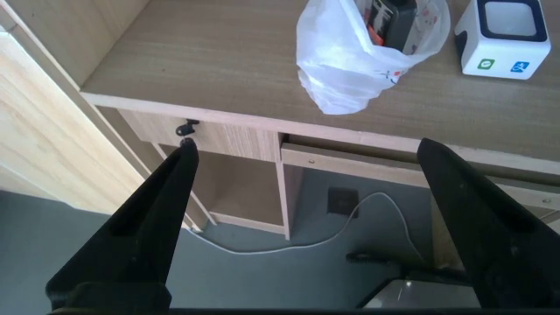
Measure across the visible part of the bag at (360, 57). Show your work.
Actual span ~ 16.6 cm
Opposite edges: (297, 57), (427, 57)
Span in pixels = 427 - 297 = 130 px
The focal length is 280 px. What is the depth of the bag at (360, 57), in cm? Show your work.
Distance = focal length * actual span / span in pixels = 280 * 16.6 / 130 = 35.8 cm
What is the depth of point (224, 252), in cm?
101.9
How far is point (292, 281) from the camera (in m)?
0.96
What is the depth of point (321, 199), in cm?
109.3
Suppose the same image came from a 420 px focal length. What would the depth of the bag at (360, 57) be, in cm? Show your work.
Distance = focal length * actual span / span in pixels = 420 * 16.6 / 130 = 53.6 cm
